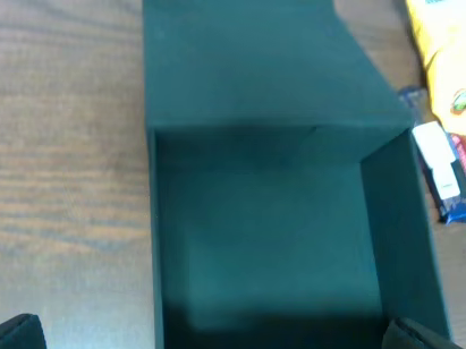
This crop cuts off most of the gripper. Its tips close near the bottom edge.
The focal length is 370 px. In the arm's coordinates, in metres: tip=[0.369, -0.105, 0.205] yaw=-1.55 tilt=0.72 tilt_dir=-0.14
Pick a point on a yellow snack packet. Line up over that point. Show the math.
Yellow snack packet: pixel (452, 33)
Spot straight below the gripper: (170, 310)
Error right in the picture ≈ 0.258 m
Error up in the picture ≈ 0.257 m
Picture right, in the arm's axes = (cos(yaw), sin(yaw)) = (cos(-1.55), sin(-1.55)) = (0.021, -1.000)
Picture up, in the arm's axes = (-sin(yaw), cos(yaw)) = (1.000, 0.021)
Move = error right × picture right + error up × picture up = 0.258 × (0.021, -1.000) + 0.257 × (1.000, 0.021) = (0.262, -0.253) m
New position = tip + move = (0.369, -0.105) + (0.262, -0.253) = (0.631, -0.358) m
Length of the move = √(0.262² + (-0.253)²) = 0.364 m
Already lined up (within 0.02 m)? 0.364 ≥ 0.02, so no
